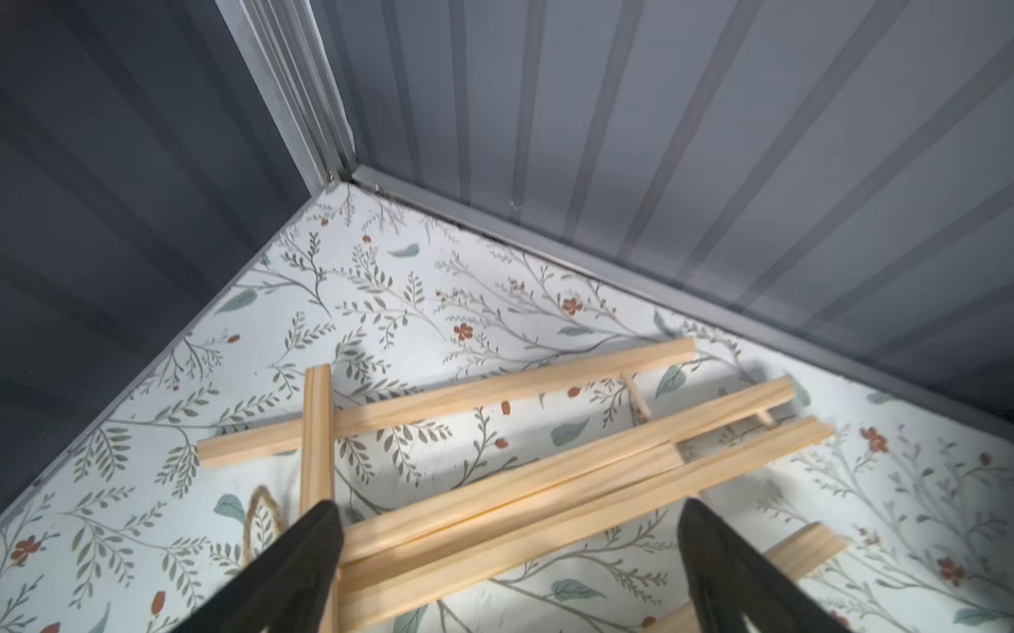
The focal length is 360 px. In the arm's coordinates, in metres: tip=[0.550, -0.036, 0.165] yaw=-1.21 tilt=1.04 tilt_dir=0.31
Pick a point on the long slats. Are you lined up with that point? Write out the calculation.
Long slats: at (509, 493)
Where the gripper would land, going straight down: (491, 537)
Error right in the image ≈ 0.010 m
Error up in the image ≈ 0.022 m
Image right, in the arm's axes = (cos(yaw), sin(yaw)) = (cos(-1.21), sin(-1.21)) = (0.353, -0.936)
Image up, in the arm's axes = (-sin(yaw), cos(yaw)) = (0.936, 0.353)
Move = error right · image right + error up · image up = 0.010 · (0.353, -0.936) + 0.022 · (0.936, 0.353) = (0.024, -0.002) m
Target = tip + move = (0.550, -0.036) + (0.024, -0.002) = (0.574, -0.038) m
Distance to move = √(0.024² + (-0.002)²) = 0.024 m
Lined up (within 0.02 m)? 0.024 ≥ 0.02, so no
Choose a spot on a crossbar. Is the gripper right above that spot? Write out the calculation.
Crossbar: at (317, 439)
Where the gripper would land, going straight down: (491, 537)
Error right in the image ≈ -0.099 m
Error up in the image ≈ 0.045 m
Image right, in the arm's axes = (cos(yaw), sin(yaw)) = (cos(-1.21), sin(-1.21)) = (0.353, -0.936)
Image up, in the arm's axes = (-sin(yaw), cos(yaw)) = (0.936, 0.353)
Move = error right · image right + error up · image up = -0.099 · (0.353, -0.936) + 0.045 · (0.936, 0.353) = (0.007, 0.109) m
Target = tip + move = (0.550, -0.036) + (0.007, 0.109) = (0.557, 0.073) m
Distance to move = √(0.007² + 0.109²) = 0.109 m
Lined up (within 0.02 m)? 0.109 ≥ 0.02, so no
